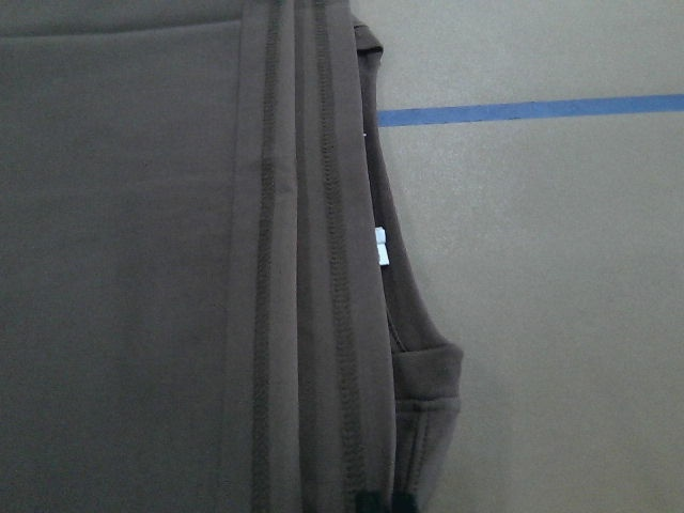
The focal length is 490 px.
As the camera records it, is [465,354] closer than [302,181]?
Yes

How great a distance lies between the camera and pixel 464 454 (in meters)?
0.189

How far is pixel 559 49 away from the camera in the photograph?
0.874ft

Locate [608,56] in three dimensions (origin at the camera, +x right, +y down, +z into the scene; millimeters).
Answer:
(142, -106, 263)

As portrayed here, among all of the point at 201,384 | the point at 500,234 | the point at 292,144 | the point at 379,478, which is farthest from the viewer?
the point at 292,144

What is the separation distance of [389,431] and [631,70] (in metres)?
0.224

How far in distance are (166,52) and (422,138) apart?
0.152 metres

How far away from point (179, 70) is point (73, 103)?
0.059 m

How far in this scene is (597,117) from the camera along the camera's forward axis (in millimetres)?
248

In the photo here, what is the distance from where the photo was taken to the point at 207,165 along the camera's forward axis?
0.246m

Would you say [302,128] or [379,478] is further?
[302,128]

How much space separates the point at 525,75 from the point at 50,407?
0.896ft

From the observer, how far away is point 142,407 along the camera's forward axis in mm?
200

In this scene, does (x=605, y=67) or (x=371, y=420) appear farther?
(x=605, y=67)

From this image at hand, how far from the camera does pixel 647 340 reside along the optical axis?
0.203 meters

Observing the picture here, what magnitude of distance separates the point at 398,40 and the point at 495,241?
0.129 m

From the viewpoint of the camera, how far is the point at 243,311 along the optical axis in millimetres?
214

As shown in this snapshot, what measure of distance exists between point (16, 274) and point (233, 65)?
15.1 cm

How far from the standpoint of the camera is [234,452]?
7.29 inches

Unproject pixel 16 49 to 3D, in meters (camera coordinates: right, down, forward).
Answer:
(-0.188, -0.118, 0.283)

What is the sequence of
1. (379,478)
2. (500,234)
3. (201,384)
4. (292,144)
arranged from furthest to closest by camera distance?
(292,144) → (500,234) → (201,384) → (379,478)

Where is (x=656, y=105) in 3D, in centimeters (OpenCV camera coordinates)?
(15.8, -7.6, 24.9)

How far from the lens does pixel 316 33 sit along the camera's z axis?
10.86 inches
